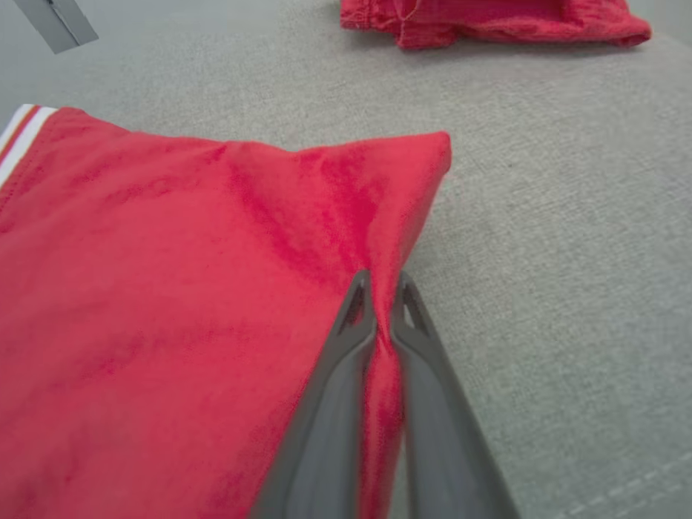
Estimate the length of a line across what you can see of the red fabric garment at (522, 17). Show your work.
Real span ~ 14.8 cm
Opposite edges: (340, 17), (634, 17)
Apparent span = 634 - 340 = 294 px
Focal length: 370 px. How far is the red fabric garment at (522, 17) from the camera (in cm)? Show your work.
Distance = focal length * real span / apparent span = 370 * 14.8 / 294 = 18.6 cm
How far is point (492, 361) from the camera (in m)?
0.099
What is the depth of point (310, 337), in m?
0.098
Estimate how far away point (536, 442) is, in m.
0.087
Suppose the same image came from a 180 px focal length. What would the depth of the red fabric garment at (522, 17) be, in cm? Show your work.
Distance = focal length * real span / apparent span = 180 * 14.8 / 294 = 9.1 cm
